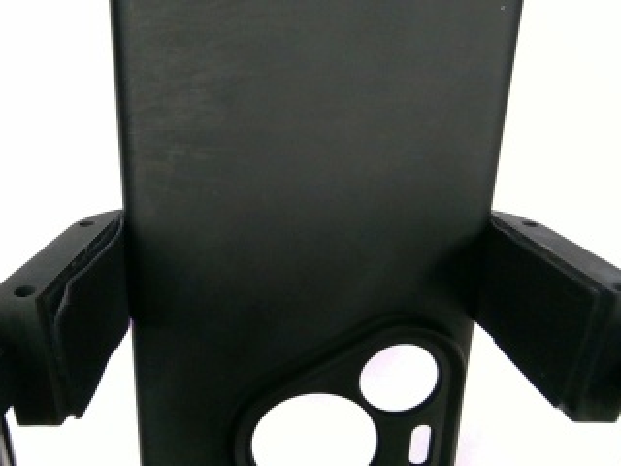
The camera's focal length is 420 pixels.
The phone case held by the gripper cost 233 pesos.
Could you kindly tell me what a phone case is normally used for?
It is normally used to protect a phone from scratches and drops.
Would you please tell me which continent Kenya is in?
Kenya is in Africa.
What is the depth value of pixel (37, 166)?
roughly 6.3 inches
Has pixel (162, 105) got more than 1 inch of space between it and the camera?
yep
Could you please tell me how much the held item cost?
233 pesos
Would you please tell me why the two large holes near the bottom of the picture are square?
They are actually rounded, not square.
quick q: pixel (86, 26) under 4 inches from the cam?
nope
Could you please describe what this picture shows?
A black item that looks like a phone case with camera cutouts is held between two dark gripper jaws against a bright white background.
